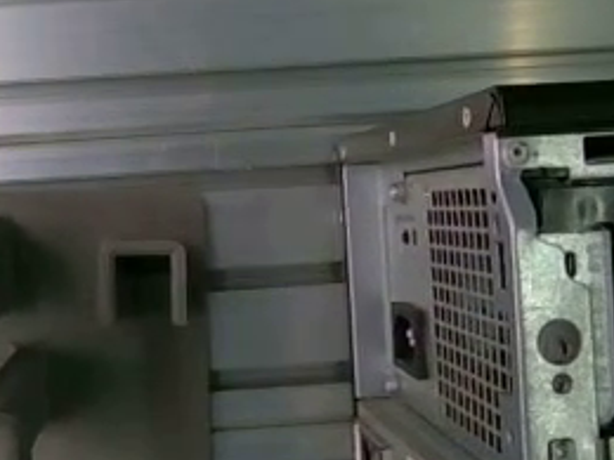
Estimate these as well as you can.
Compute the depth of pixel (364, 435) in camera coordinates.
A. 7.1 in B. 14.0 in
B

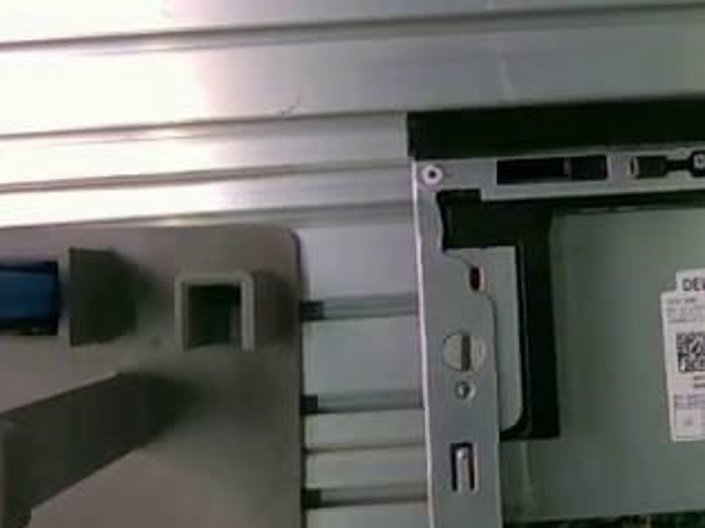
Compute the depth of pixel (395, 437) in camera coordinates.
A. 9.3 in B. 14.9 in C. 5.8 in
B

